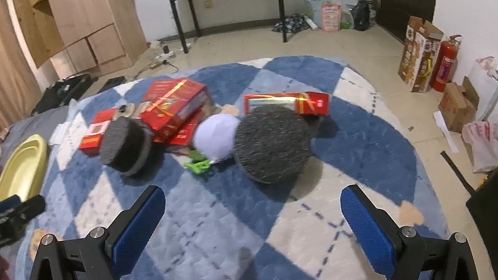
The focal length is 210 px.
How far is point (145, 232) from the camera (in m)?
0.08
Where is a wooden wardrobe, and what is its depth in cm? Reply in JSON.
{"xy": [95, 16], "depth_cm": 130.8}
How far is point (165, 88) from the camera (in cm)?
34.9
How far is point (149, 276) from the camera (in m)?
0.17
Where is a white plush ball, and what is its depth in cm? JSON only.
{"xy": [214, 134], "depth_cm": 24.9}
